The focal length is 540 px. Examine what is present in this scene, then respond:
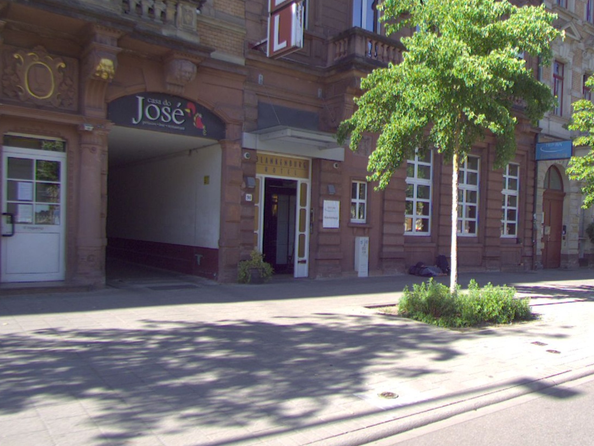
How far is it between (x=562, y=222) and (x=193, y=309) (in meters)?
16.9

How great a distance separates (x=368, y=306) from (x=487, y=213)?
9.20 meters

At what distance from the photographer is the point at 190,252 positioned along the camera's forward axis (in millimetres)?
13793

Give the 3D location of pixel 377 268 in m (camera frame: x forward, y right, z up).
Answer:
(14.50, 2.20, -1.19)

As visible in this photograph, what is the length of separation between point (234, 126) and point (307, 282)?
12.1 feet

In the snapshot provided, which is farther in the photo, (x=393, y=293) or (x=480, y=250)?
(x=480, y=250)

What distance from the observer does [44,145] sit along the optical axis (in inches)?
477

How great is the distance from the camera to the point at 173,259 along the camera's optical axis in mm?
14664

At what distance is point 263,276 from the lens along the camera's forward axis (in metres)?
12.8

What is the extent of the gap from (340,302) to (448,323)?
6.85ft

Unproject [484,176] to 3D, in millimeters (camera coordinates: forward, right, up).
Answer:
(17245, 6225, 1491)

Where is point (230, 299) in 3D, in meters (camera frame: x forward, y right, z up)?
(9.56, -1.12, -1.29)

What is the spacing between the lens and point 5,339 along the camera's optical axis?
6.33 m

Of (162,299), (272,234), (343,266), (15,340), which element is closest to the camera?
(15,340)

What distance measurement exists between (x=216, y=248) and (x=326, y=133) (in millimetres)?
3518

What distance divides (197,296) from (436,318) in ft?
13.9

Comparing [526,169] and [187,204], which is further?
[526,169]

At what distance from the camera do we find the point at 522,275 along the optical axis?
15.3m

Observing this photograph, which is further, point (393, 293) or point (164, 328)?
point (393, 293)

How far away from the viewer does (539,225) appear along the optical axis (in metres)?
18.7

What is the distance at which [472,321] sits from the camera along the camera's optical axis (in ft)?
27.3

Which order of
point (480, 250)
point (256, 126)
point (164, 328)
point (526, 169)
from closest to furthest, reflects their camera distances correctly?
1. point (164, 328)
2. point (256, 126)
3. point (480, 250)
4. point (526, 169)

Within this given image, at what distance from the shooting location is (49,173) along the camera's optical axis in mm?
12174
